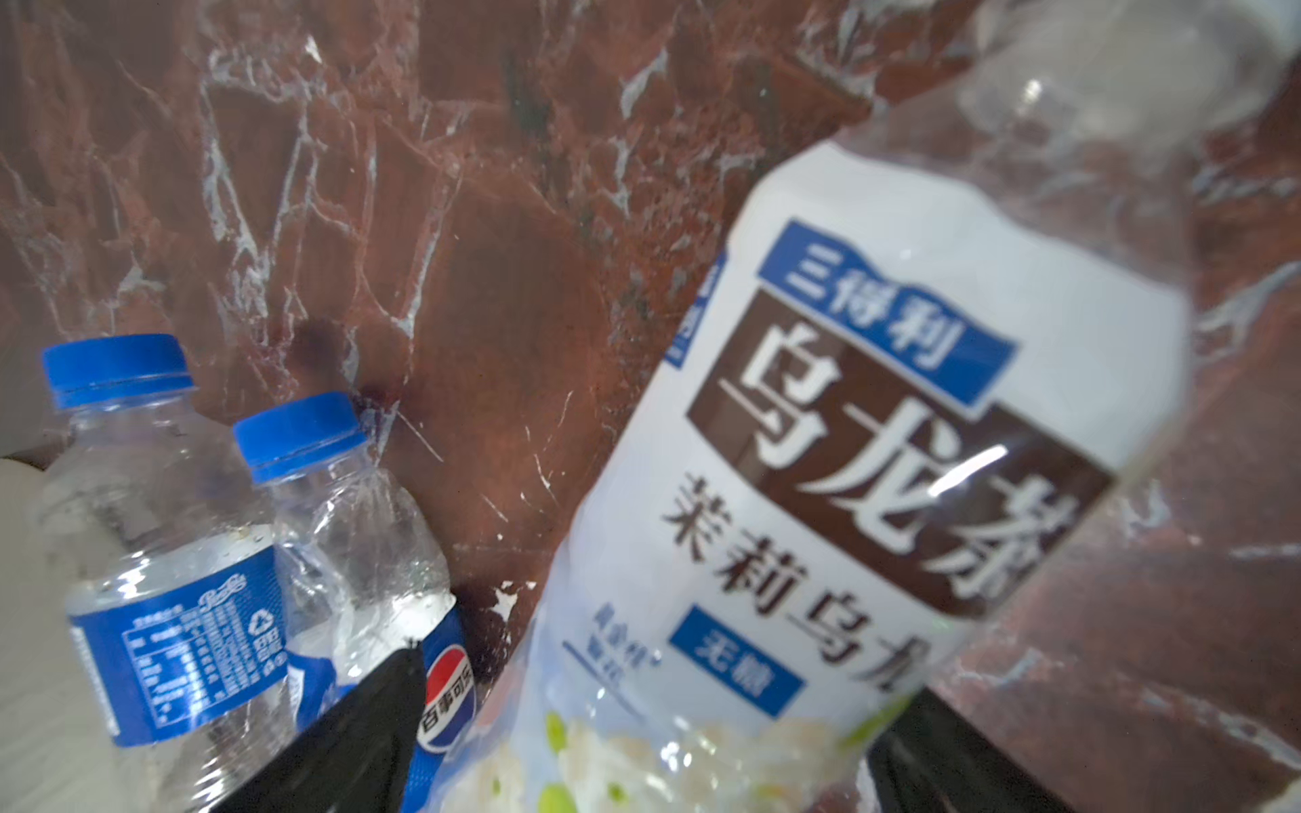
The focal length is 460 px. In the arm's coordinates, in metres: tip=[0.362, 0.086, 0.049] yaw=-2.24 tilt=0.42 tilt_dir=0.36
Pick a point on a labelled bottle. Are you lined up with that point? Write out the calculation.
Labelled bottle: at (368, 591)
Spot straight below the gripper: (678, 563)
Error right in the picture ≈ -0.083 m
Error up in the picture ≈ -0.007 m
Picture right, in the arm's axes = (cos(yaw), sin(yaw)) = (cos(-2.24), sin(-2.24)) = (-0.620, -0.784)
Picture up, in the arm's axes = (-sin(yaw), cos(yaw)) = (0.784, -0.620)
Move = error right × picture right + error up × picture up = -0.083 × (-0.620, -0.784) + (-0.007) × (0.784, -0.620) = (0.046, 0.069) m
New position = tip + move = (0.362, 0.086) + (0.046, 0.069) = (0.408, 0.155) m
Length of the move = √(0.046² + 0.069²) = 0.083 m
Lined up (within 0.02 m)? 0.083 ≥ 0.02, so no
